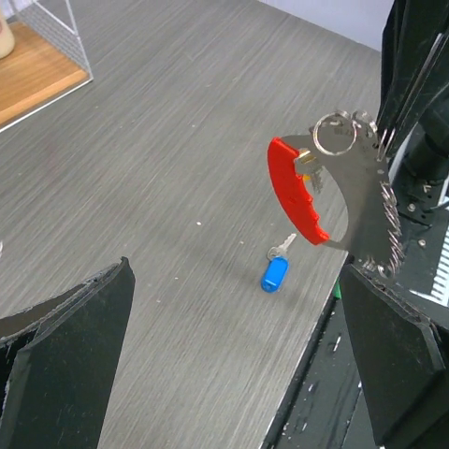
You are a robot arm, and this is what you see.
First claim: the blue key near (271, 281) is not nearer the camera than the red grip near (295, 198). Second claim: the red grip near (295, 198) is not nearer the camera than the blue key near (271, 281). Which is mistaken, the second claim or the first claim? The second claim.
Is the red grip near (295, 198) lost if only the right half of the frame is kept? No.
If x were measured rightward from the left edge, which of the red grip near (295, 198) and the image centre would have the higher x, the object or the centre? The object.
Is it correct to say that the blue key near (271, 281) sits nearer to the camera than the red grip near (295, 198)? No.
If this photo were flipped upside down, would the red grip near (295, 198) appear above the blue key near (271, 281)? No.
